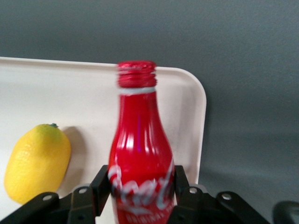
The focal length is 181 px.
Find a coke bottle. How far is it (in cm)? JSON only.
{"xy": [140, 154], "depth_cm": 11.6}
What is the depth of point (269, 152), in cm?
18.2
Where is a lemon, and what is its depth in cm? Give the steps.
Pixel: (38, 161)
Opposite edges: (11, 152), (63, 177)
Size in the image = √((63 − 11)² + (177 − 152)²) = 58 px
Actual size ≈ 5.3 cm
Depth = focal length × actual size / size in the image = 181 × 5.3 / 58 = 16.5 cm
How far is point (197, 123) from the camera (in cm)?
19.0
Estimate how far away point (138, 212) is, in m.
0.120
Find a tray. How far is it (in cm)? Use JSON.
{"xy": [199, 121], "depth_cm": 18.9}
